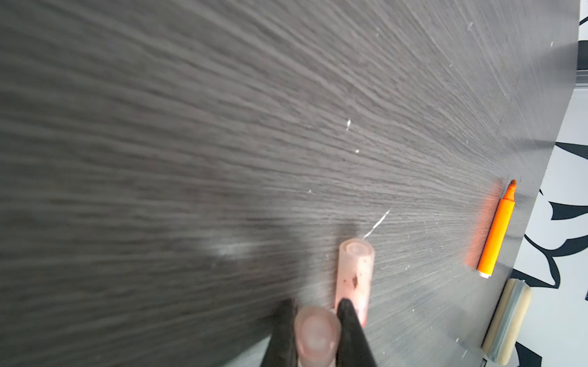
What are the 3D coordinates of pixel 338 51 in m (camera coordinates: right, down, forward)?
(0.016, -0.043, 0.081)

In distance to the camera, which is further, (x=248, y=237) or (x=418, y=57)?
(x=418, y=57)

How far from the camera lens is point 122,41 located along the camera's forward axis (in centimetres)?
5.0

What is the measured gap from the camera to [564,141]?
1.759 ft

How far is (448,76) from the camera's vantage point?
130 mm

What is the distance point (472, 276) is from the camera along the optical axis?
288mm

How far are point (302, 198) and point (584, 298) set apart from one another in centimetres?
81.6

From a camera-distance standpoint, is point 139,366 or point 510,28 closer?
point 139,366

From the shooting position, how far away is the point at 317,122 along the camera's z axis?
0.083m

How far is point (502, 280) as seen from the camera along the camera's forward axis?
472mm

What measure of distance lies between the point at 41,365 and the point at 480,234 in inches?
13.48

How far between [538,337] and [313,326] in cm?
82.8

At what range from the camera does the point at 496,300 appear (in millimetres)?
491

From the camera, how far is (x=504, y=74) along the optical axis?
0.613 feet

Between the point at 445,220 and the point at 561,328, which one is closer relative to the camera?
the point at 445,220

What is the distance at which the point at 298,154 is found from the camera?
0.269 ft

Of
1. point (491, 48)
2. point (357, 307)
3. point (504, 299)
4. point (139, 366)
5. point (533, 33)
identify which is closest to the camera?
point (139, 366)

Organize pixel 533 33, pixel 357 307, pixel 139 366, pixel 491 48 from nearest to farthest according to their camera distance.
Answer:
pixel 139 366 → pixel 357 307 → pixel 491 48 → pixel 533 33

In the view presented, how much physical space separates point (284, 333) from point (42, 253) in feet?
0.196

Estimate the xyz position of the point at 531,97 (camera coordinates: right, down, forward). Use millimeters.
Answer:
(287, -97, 261)

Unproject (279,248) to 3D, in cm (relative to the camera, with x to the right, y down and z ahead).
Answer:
(-0.5, 2.2, 8.7)

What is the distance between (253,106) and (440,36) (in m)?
0.110

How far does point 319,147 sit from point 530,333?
33.13 inches
